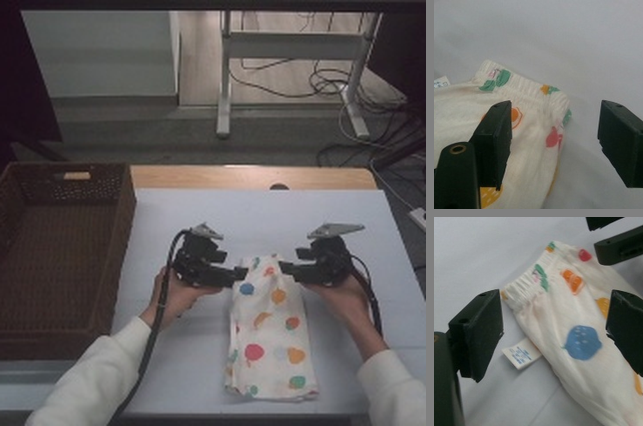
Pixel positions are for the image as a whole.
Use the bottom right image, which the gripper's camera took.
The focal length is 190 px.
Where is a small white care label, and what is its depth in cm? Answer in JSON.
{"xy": [520, 355], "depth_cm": 15.3}
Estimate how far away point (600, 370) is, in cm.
14.4
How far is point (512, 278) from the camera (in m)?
0.187
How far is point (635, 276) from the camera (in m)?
0.238
